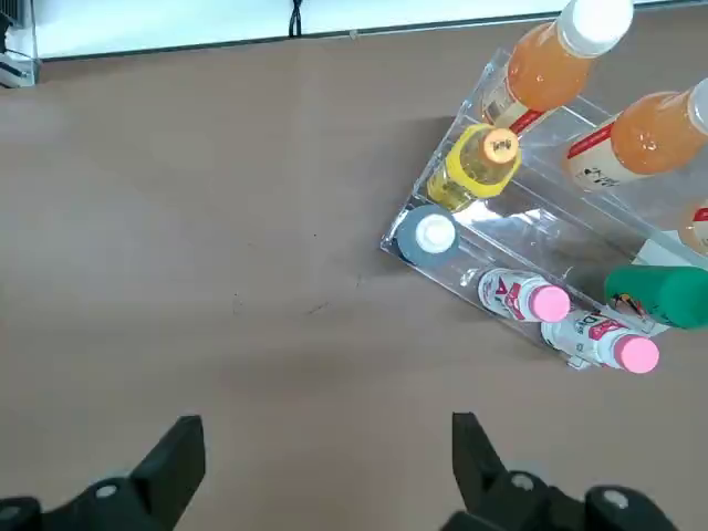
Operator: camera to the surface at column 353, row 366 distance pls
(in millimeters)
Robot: ~663 millimeters.
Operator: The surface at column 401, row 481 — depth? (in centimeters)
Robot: ~66.5 centimeters.
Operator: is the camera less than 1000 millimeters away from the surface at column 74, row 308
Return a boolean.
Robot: True
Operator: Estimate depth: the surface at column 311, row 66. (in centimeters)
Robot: ~65.3 centimeters.
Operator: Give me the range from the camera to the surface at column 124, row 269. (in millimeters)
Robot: ~672 millimeters.
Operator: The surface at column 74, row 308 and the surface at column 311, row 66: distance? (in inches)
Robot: ~20.9 inches.
